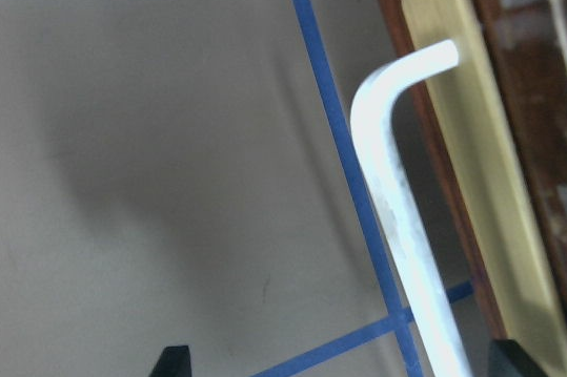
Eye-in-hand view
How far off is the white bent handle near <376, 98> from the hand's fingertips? 8.6cm
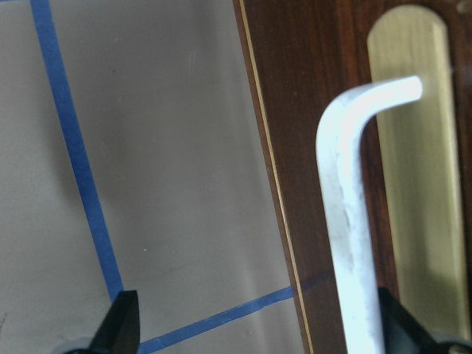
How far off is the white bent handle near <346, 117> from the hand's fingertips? 9.0cm
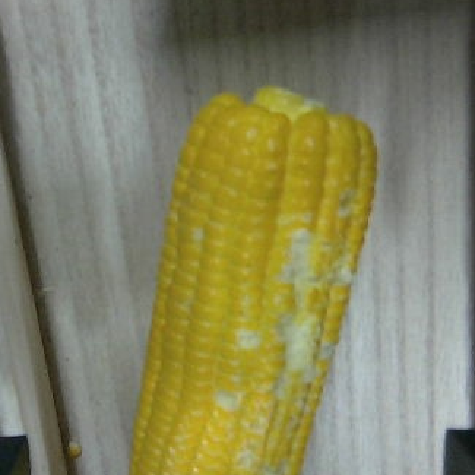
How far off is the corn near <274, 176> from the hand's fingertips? 6.5cm
